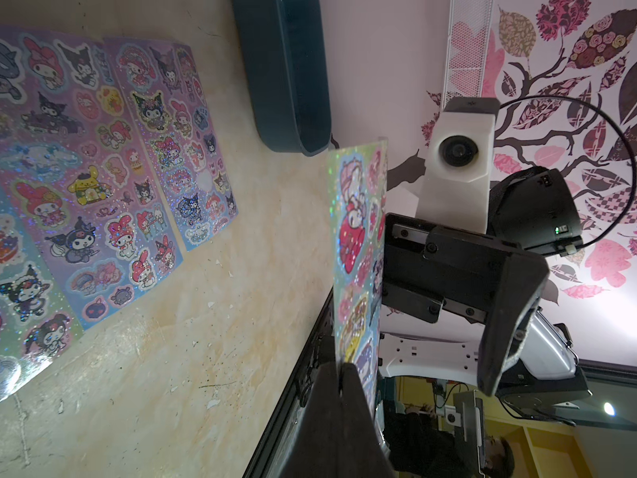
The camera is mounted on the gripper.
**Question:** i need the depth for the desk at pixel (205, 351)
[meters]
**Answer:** 0.297 meters.

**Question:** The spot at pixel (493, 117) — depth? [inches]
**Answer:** 5.4 inches.

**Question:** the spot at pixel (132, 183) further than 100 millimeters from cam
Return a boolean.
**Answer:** True

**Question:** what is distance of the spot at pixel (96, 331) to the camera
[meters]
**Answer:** 0.199 meters.

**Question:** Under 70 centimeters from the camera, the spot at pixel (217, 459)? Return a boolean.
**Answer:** True

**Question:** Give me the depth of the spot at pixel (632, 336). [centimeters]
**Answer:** 68.1 centimeters.

